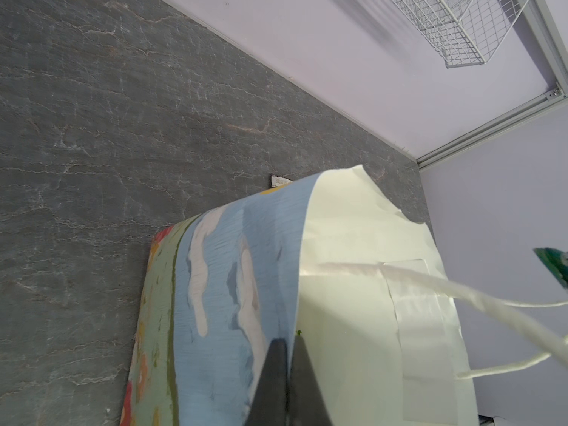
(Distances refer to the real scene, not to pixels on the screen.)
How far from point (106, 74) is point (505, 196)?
95.9 cm

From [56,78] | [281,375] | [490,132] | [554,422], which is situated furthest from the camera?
[490,132]

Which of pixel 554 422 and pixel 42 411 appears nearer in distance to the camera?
pixel 42 411

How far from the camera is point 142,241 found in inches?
12.37

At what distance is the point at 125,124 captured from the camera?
34.5 centimetres

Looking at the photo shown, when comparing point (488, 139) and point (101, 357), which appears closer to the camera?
point (101, 357)

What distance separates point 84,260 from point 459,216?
3.037ft

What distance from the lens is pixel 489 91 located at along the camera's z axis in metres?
0.674

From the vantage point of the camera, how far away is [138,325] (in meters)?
0.274

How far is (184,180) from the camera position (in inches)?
14.59

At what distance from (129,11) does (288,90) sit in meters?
0.318

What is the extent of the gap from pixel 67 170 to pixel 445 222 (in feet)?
3.080

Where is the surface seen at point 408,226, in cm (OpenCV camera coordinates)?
(12.2, 1.2, 25.1)

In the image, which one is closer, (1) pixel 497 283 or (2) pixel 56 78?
(2) pixel 56 78

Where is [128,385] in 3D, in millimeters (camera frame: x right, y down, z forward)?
(-159, 164, 262)

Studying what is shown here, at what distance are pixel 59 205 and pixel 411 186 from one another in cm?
84.8

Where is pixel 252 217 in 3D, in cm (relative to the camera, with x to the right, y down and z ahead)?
(-1.5, 0.2, 12.0)

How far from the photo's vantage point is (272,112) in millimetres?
527

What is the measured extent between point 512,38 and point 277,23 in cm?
51.6

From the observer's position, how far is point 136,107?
14.21 inches

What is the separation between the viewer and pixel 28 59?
0.301 metres

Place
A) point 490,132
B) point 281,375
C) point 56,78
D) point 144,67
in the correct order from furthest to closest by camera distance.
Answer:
1. point 490,132
2. point 144,67
3. point 56,78
4. point 281,375

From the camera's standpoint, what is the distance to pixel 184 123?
1.308ft
